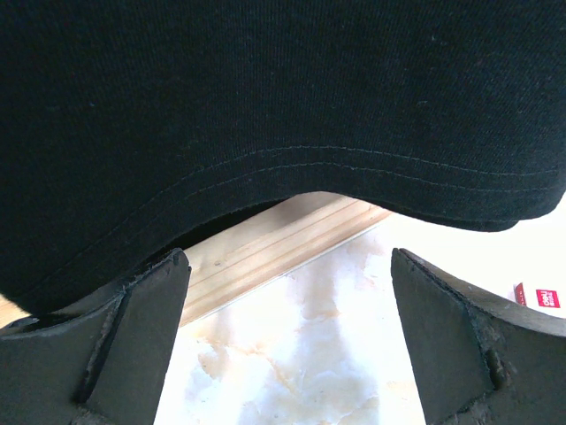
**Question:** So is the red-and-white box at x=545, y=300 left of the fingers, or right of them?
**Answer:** Right

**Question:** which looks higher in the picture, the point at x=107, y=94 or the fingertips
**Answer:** The point at x=107, y=94

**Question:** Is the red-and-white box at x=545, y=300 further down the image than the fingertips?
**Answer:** Yes

